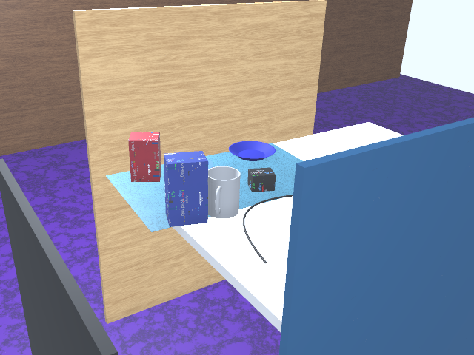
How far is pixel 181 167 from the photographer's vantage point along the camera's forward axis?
1138mm

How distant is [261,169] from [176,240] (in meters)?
0.792

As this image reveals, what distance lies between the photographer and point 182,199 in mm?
1174

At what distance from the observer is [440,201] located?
1.008 metres

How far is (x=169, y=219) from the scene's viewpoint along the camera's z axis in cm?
118.8

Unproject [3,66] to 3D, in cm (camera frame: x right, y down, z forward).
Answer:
(-156.7, -74.3, 333.0)

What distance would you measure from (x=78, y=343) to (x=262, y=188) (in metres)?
0.709

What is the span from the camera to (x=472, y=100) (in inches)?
205.94

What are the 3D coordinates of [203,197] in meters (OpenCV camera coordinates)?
(-0.081, 0.047, 1.187)

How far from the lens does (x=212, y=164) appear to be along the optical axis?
1424mm

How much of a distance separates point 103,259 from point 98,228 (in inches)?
5.63

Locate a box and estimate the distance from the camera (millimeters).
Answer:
[261, 180], 1368 millimeters

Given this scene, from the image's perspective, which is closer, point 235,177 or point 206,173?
point 206,173

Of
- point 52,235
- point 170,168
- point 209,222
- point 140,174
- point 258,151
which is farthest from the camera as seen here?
point 52,235

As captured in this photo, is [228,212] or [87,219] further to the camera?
[87,219]

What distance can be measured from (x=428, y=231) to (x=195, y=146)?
3.591 feet

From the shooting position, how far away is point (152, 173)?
140.7 centimetres

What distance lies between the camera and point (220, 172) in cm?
127.8
